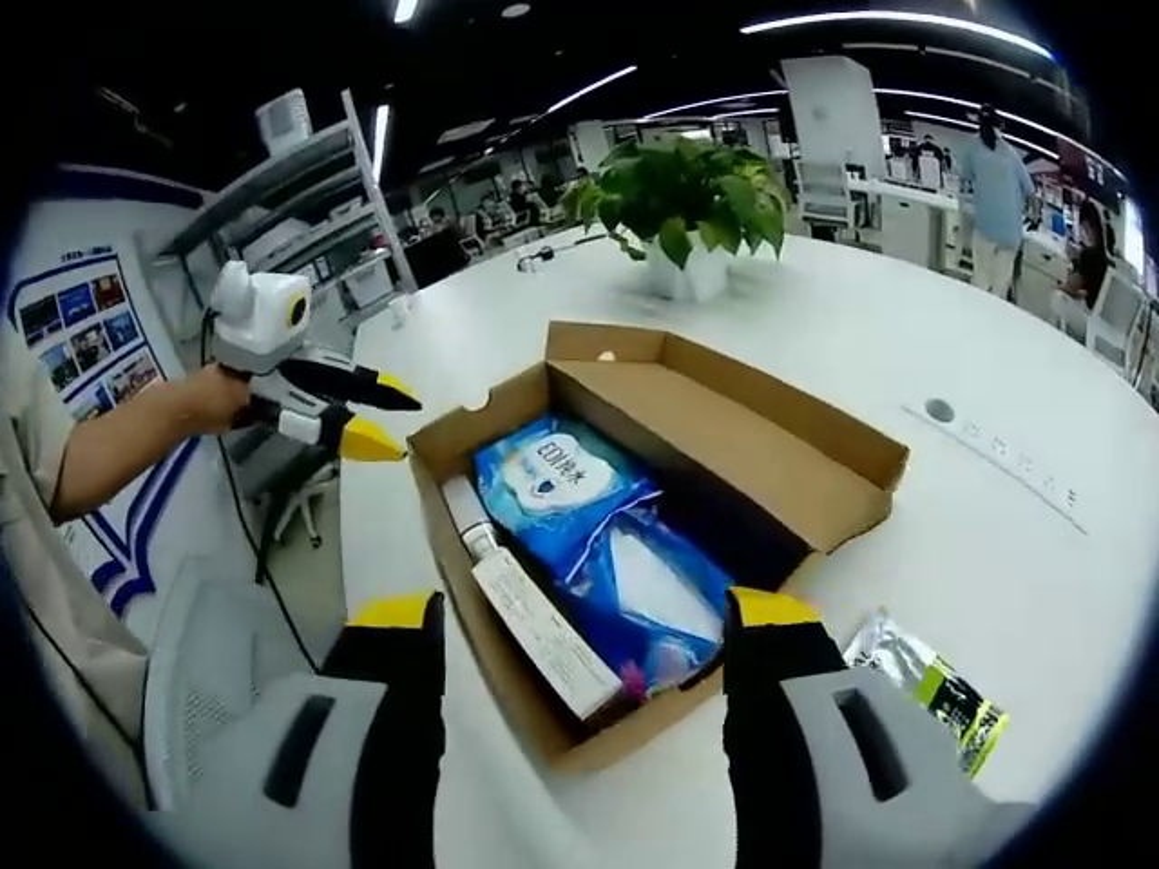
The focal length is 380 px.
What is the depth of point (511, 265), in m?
1.261
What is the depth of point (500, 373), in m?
0.577
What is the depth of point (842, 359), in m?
0.389
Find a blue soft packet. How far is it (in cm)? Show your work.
Location: (553, 478)
Endpoints: (504, 525), (604, 442)
Size in the image = √((604 − 504)² + (525 − 442)²) = 130 px
True size ≈ 10.5 cm
Depth = focal length × true size / size in the image = 380 × 10.5 / 130 = 30.7 cm
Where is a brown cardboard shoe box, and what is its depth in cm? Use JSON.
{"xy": [770, 475], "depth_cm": 21.5}
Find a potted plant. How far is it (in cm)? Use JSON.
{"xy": [690, 198], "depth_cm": 47.1}
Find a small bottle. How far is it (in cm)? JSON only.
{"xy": [473, 524], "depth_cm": 29.6}
